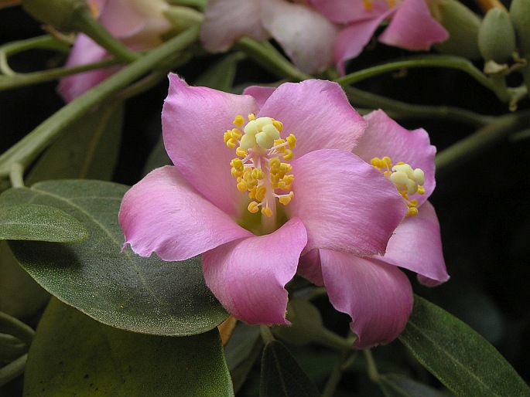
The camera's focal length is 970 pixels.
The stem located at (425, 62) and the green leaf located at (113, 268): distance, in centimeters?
My estimate is 11.2 cm.

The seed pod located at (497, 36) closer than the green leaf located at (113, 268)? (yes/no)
no

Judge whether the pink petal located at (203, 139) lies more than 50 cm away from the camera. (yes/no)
no

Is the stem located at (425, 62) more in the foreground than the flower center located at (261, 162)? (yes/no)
no

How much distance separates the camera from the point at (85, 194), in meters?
The point at (85, 194) sits about 0.245 m away.

